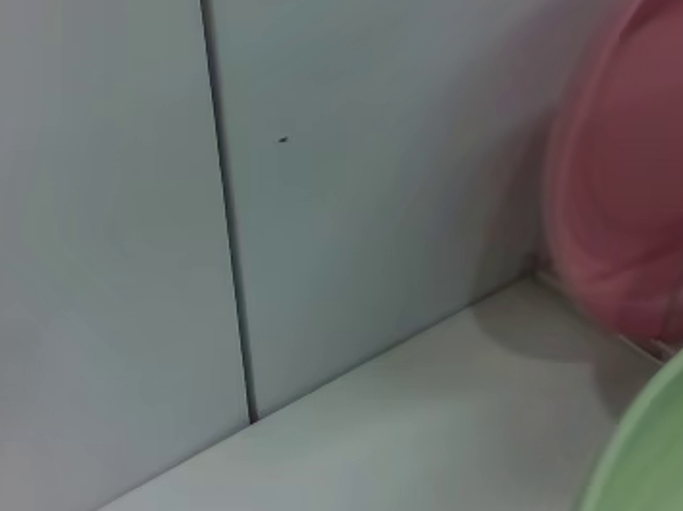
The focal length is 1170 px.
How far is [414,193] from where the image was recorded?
524 mm

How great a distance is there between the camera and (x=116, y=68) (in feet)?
1.259

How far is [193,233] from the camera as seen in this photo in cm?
44.8

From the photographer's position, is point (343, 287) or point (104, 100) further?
point (343, 287)

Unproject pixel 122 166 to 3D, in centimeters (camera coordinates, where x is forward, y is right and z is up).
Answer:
(40.7, -7.7, 3.2)

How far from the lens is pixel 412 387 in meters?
0.545

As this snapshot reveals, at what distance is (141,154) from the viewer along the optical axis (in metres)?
0.410

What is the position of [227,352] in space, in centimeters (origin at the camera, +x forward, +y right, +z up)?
(49.6, -4.8, -4.1)

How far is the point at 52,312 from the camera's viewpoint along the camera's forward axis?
0.422m

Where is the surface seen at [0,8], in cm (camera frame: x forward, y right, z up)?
(34.5, -10.2, 7.5)

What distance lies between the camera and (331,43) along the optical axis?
1.449 feet

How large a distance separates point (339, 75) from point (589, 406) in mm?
191

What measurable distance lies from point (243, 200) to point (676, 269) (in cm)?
22.7

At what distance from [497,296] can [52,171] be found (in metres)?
0.277

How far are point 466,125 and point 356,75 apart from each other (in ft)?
0.265

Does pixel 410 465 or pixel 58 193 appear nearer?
pixel 58 193

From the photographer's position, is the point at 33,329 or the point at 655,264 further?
the point at 655,264

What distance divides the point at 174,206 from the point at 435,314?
18.8 cm

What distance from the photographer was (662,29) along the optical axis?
20.60 inches

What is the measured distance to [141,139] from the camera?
0.406 meters

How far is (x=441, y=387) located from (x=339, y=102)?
0.504 ft
